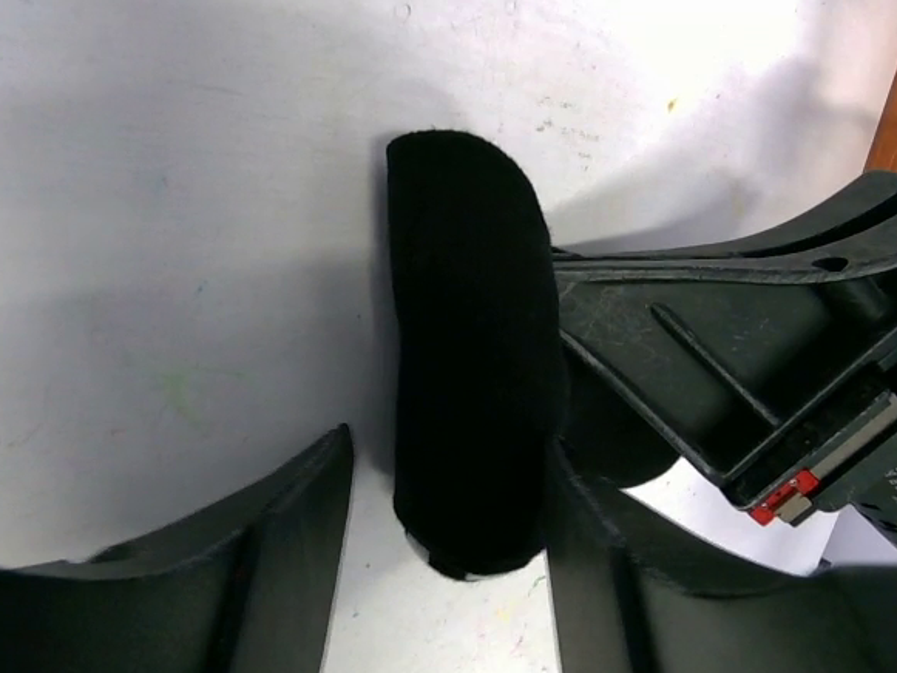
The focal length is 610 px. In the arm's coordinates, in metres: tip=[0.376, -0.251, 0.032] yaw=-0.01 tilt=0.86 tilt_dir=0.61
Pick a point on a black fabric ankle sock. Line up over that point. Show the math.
Black fabric ankle sock: pixel (484, 378)
Going straight down, the gripper lands at: (446, 446)
Error right in the picture ≈ 0.005 m
Error up in the picture ≈ 0.019 m
Picture right, in the arm's axes = (cos(yaw), sin(yaw)) = (cos(-0.01), sin(-0.01)) = (1.000, -0.010)
Picture up, in the arm's axes = (-sin(yaw), cos(yaw)) = (0.010, 1.000)
Move = error right × picture right + error up × picture up = 0.005 × (1.000, -0.010) + 0.019 × (0.010, 1.000) = (0.005, 0.019) m
Goal = tip + move = (0.376, -0.251) + (0.005, 0.019) = (0.381, -0.232) m
Length of the move = √(0.005² + 0.019²) = 0.01965 m
Lined up to begin with (within 0.02 m)? 0.01965 < 0.02, so yes
